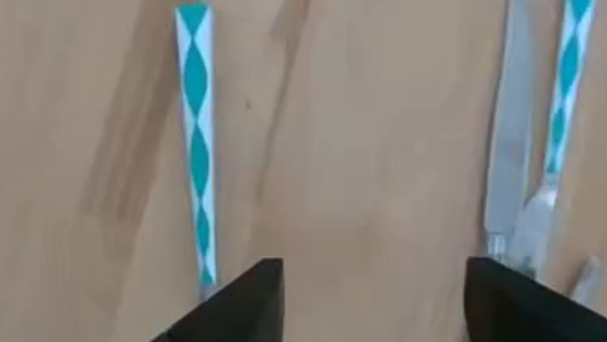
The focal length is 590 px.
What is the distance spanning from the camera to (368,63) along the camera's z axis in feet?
0.870

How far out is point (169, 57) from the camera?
0.852ft

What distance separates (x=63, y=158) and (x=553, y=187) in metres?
0.217

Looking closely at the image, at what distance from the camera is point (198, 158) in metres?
0.255

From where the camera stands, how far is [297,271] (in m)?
0.257

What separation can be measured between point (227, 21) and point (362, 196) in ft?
0.320

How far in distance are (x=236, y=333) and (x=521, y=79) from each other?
0.232 metres

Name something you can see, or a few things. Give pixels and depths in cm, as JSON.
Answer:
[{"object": "blue-patterned utensils", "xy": [200, 139], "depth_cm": 25.6}]

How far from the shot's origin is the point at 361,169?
0.859 ft

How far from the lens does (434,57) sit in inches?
10.51

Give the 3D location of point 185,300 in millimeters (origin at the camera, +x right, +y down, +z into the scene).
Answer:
(-50, 56, 254)

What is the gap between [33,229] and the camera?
25.2cm

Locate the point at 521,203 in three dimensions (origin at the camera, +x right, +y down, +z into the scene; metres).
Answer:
(0.099, 0.015, 0.265)

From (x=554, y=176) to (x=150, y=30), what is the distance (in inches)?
7.54

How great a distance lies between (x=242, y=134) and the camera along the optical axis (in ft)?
0.851
